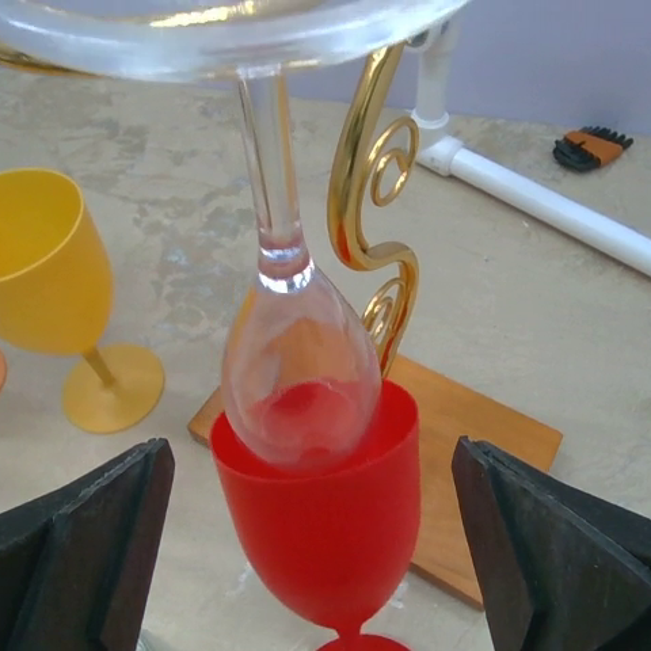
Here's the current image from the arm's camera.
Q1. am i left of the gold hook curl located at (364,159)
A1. Yes

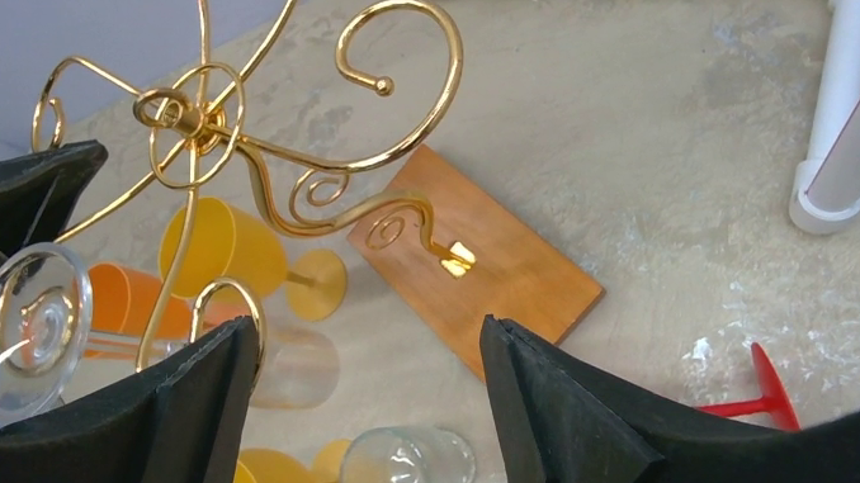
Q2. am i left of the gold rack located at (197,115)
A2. No

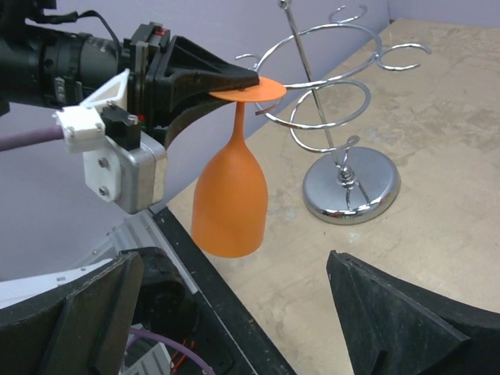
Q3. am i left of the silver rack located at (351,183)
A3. Yes

